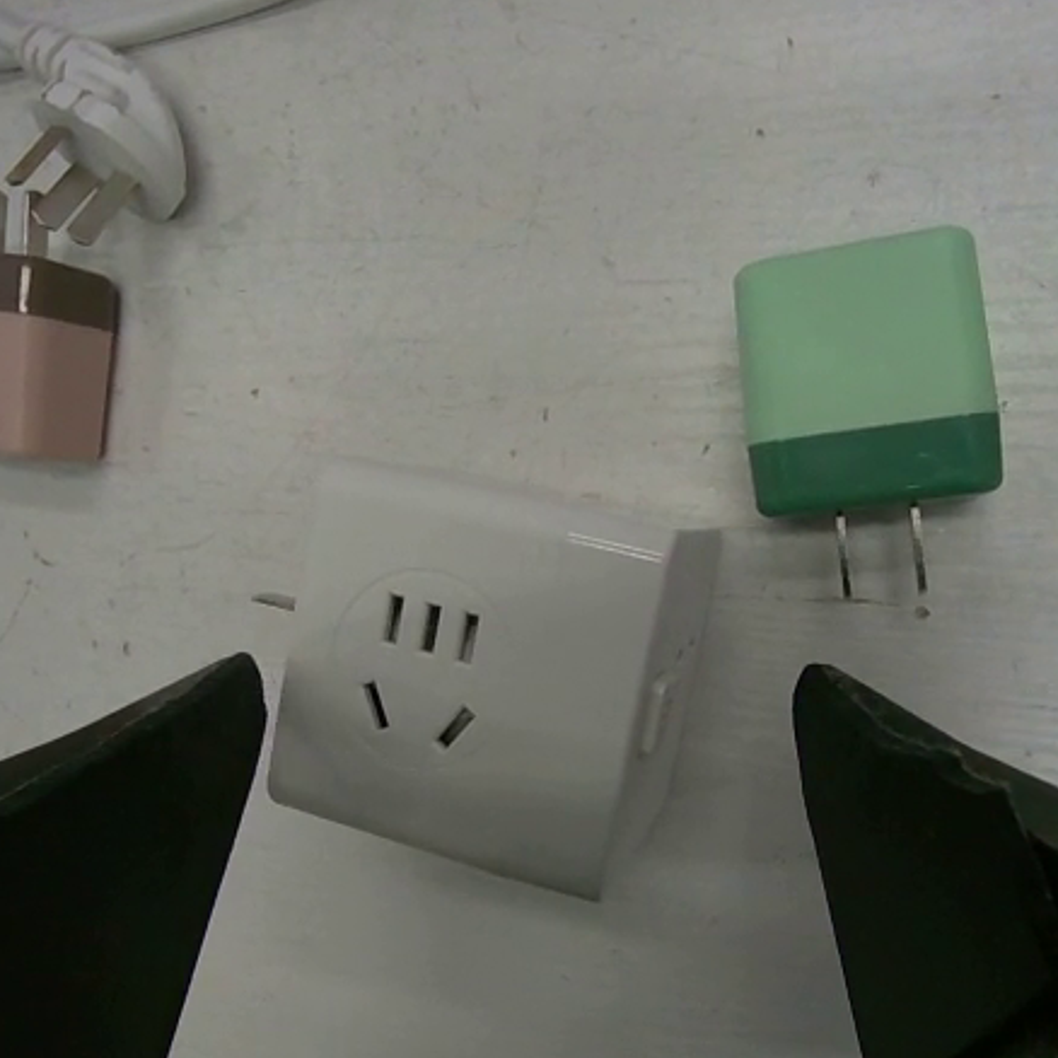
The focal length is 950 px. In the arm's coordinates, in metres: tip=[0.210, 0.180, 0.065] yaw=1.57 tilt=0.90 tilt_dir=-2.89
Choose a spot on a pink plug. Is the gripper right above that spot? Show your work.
Pink plug: at (6, 351)
Going straight down, the gripper lands at: (525, 687)
Gap right in the picture: about -0.130 m
Gap up in the picture: about 0.065 m
Picture right, in the arm's axes = (cos(yaw), sin(yaw)) = (cos(1.57), sin(1.57)) = (0.001, 1.000)
Picture up, in the arm's axes = (-sin(yaw), cos(yaw)) = (-1.000, 0.001)
Move = gap right * picture right + gap up * picture up = -0.130 * (0.001, 1.000) + 0.065 * (-1.000, 0.001) = (-0.065, -0.130) m
Goal = tip + move = (0.210, 0.180) + (-0.065, -0.130) = (0.145, 0.050) m
Distance to move = sqrt((-0.065)^2 + (-0.130)^2) = 0.145 m
Lined up (within 0.02 m)? 0.145 >= 0.02, so no
